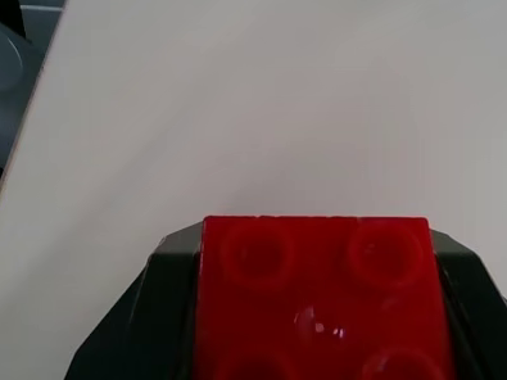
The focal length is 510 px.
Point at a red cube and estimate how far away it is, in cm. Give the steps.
Position in the image: (327, 342)
Opposite edges: (194, 343), (449, 343)
Span in the image = 449 - 194 = 255 px
Real span: about 3.3 cm
Depth = focal length * real span / span in the image = 510 * 3.3 / 255 = 6.6 cm
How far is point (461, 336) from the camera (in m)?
0.064
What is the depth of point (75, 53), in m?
0.189
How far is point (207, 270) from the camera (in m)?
0.068
